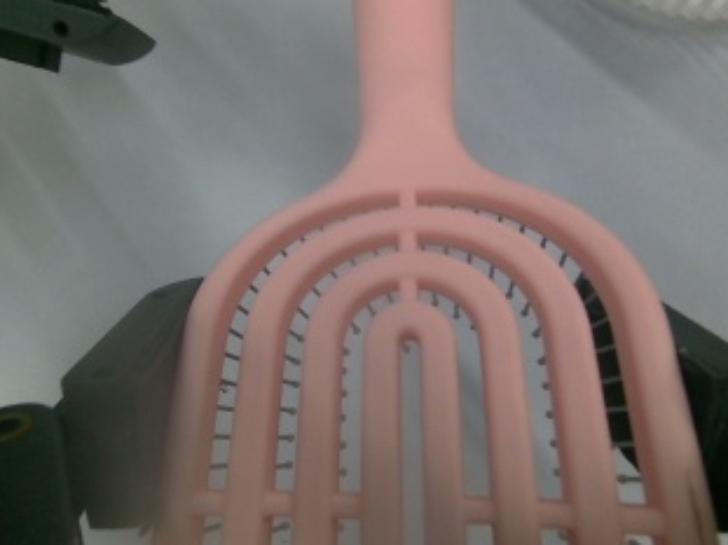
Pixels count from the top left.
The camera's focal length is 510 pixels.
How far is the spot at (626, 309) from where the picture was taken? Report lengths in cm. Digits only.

7.2

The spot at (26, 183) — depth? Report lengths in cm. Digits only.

21.8

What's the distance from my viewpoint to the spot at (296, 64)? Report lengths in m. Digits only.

0.213

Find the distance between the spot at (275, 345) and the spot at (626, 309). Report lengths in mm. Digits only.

49

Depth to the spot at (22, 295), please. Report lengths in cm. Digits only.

20.6

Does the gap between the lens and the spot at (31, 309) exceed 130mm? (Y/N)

Y

